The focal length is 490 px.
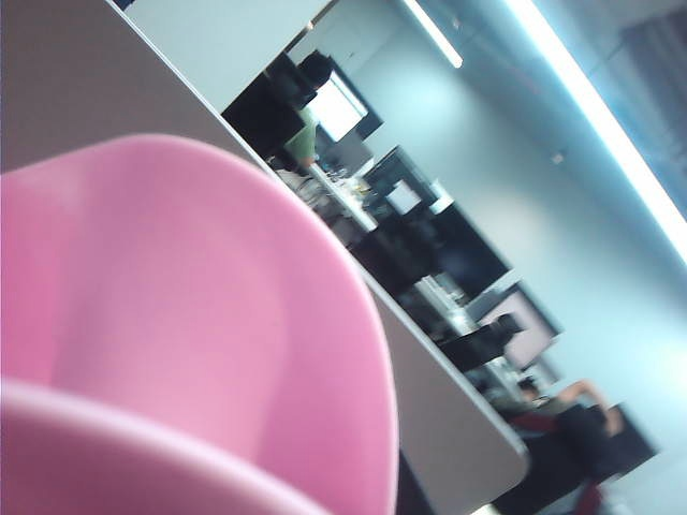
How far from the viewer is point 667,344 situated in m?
4.138

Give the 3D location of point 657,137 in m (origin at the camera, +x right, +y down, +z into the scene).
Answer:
(2.450, -0.940, 3.902)

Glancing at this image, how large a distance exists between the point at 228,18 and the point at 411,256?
1.975m

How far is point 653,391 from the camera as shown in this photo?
4.088 metres

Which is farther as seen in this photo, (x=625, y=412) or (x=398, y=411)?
(x=625, y=412)

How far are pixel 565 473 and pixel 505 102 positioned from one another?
3.715 metres

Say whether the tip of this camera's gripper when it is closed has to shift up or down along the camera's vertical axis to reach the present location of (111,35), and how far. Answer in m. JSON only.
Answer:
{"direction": "up", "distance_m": 0.240}

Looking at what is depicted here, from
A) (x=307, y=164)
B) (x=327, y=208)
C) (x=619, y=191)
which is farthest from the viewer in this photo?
(x=619, y=191)

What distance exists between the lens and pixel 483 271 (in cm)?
389.6

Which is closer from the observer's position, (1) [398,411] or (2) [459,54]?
(1) [398,411]

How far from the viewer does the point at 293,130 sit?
2.850 m

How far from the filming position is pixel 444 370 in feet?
1.898

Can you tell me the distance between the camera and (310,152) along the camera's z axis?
319.4 centimetres

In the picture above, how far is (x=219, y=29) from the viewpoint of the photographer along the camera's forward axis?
2.035m

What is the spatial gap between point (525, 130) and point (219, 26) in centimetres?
351.3

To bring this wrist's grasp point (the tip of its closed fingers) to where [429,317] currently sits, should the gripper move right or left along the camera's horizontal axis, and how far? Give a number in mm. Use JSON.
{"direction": "right", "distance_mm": 605}

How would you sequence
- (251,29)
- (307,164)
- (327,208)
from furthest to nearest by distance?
1. (327,208)
2. (307,164)
3. (251,29)

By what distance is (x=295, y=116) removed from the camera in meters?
2.801

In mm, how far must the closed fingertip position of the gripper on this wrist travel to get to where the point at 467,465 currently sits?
596

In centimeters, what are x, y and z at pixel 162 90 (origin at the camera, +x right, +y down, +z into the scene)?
(-17.8, -15.7, 46.7)

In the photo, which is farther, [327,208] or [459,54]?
[459,54]

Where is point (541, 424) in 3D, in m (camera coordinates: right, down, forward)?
(0.835, 0.733, 2.135)

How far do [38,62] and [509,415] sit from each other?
2300 millimetres

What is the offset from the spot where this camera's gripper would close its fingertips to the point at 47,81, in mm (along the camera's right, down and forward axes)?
(-277, -203, 368)

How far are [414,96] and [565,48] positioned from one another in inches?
66.44

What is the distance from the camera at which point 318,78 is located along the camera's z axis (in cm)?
280.0

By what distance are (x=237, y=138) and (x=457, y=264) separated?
3529mm
